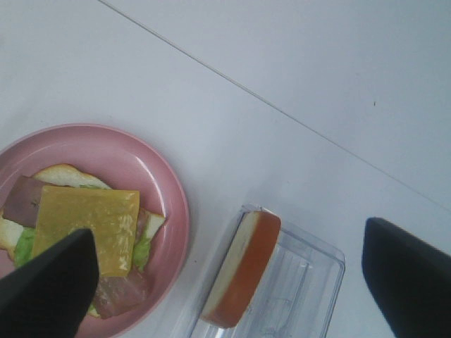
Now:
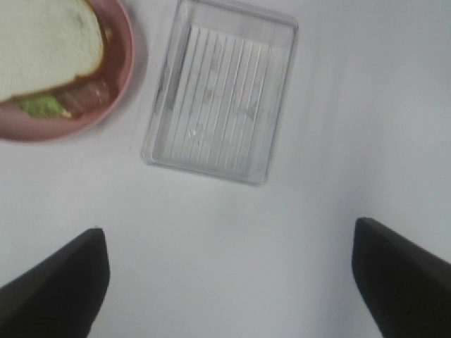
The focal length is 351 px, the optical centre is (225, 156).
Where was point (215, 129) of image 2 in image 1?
out of view
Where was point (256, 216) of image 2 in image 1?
out of view
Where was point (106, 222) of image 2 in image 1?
out of view
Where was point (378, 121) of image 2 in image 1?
out of view
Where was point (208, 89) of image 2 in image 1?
hidden
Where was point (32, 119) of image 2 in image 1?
hidden
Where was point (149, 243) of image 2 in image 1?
out of view
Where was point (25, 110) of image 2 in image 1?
hidden
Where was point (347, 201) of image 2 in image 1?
out of view
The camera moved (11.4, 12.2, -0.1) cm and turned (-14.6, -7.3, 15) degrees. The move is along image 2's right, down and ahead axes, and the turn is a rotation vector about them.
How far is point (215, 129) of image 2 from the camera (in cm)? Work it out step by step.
In image 1: out of view, so can't triangulate
Depth ≈ 41.3 cm
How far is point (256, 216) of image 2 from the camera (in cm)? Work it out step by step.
In image 1: out of view, so can't triangulate
Depth ≈ 41.4 cm
